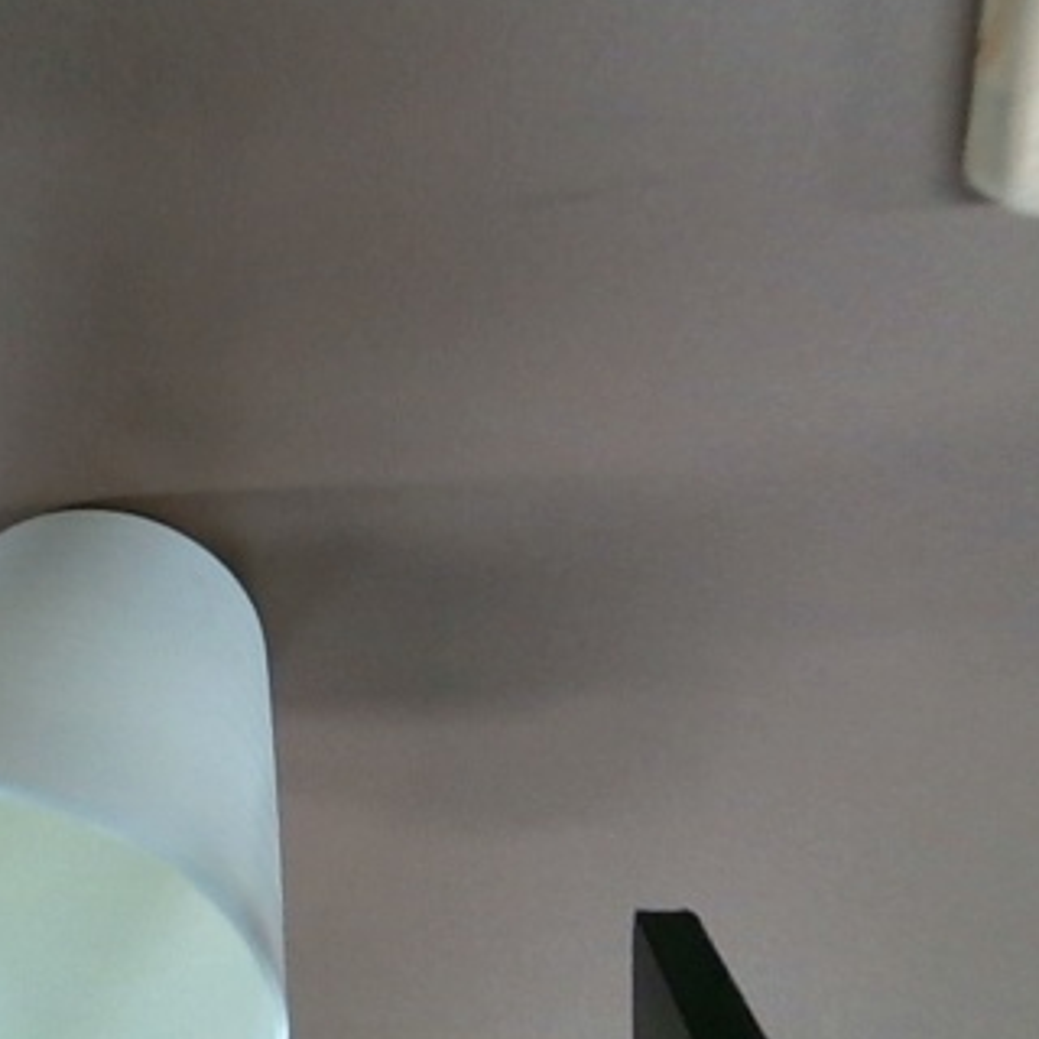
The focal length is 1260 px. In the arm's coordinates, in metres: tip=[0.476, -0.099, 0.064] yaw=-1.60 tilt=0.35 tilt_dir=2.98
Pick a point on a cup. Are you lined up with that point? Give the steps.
Cup: pixel (43, 800)
Spot straight below the gripper: (275, 936)
Gap right in the image: about -0.023 m
Gap up in the image: about 0.034 m
Image right, in the arm's axes = (cos(yaw), sin(yaw)) = (cos(-1.60), sin(-1.60)) = (-0.029, -1.000)
Image up, in the arm's axes = (-sin(yaw), cos(yaw)) = (1.000, -0.029)
Move = gap right * image right + gap up * image up = -0.023 * (-0.029, -1.000) + 0.034 * (1.000, -0.029) = (0.035, 0.022) m
New position = tip + move = (0.476, -0.099) + (0.035, 0.022) = (0.511, -0.077) m
Length of the move = sqrt(0.035^2 + 0.022^2) = 0.041 m
Lined up (within 0.02 m)? 0.041 >= 0.02, so no
